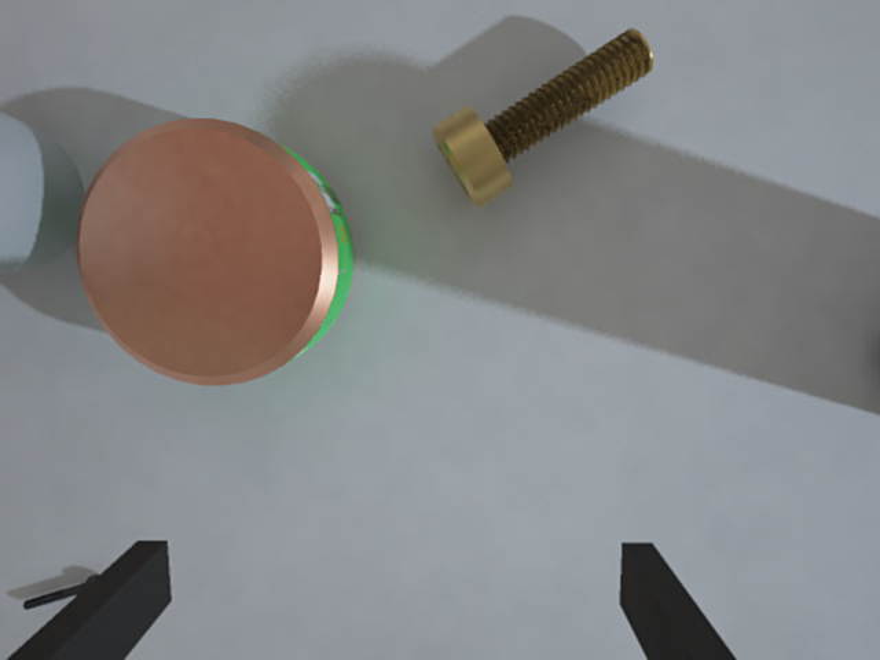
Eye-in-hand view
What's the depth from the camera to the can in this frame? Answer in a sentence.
In camera coordinates, the can has a depth of 0.171 m.
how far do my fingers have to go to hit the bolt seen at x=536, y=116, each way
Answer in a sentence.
The displacement from the fingertips to the bolt seen at x=536, y=116 in the end-effector frame is 0.038 m to the right, 0.102 m up and 0.086 m forward.
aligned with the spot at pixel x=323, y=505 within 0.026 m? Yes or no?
No.
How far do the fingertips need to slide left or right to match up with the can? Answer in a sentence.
Measured sideways from the fingers, the position of the can is 0.064 m to the left.
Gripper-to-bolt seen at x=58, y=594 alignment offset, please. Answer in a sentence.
In the plane normal to the approach direction, the tool must move to align with the bolt seen at x=58, y=594 by 0.148 m to the left and 0.078 m down.
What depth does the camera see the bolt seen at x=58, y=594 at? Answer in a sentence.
The bolt seen at x=58, y=594 sits 0.223 m from the camera.
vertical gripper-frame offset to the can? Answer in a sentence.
On the wrist cam picture, the can is away from where the fingers aim, vertically, by 0.059 m up.
